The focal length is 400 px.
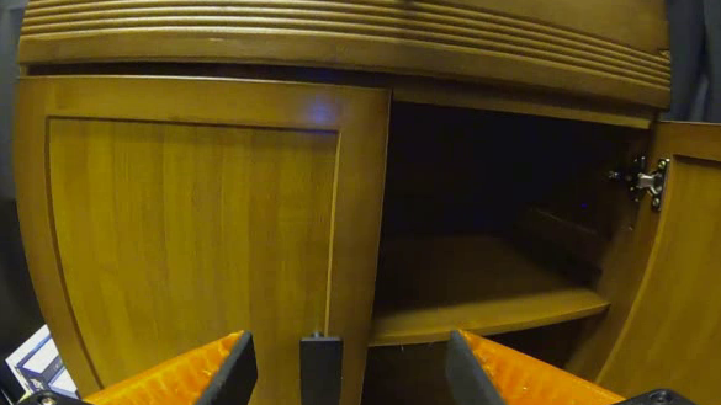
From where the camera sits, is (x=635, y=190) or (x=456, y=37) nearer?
(x=456, y=37)

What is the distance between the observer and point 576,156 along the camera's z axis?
39.6 cm

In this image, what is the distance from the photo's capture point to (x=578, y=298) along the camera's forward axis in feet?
1.127

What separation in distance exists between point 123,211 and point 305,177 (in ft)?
0.425

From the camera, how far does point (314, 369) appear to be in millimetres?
274

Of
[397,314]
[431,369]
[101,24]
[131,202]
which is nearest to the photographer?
[101,24]

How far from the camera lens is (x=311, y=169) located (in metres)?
0.246

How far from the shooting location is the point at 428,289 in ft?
1.232

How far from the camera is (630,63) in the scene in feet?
0.813

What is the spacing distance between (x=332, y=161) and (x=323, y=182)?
16 mm

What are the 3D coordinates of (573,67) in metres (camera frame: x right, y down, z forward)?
(0.157, -0.107, 0.241)

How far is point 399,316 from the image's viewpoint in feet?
1.056

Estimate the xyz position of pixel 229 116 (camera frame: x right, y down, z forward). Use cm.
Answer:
(-7.9, -5.8, 22.3)

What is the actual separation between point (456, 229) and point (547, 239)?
15.5 cm

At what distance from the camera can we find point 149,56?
19.9cm

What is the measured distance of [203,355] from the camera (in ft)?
0.422

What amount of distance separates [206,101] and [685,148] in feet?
1.170

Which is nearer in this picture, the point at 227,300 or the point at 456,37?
the point at 456,37

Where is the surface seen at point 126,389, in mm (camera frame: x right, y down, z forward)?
(-72, 70, 96)

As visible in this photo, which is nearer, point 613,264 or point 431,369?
point 613,264

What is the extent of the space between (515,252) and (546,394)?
40.1 centimetres

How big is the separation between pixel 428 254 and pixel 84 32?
1.411 feet

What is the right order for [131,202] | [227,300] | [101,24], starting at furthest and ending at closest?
[227,300] > [131,202] > [101,24]
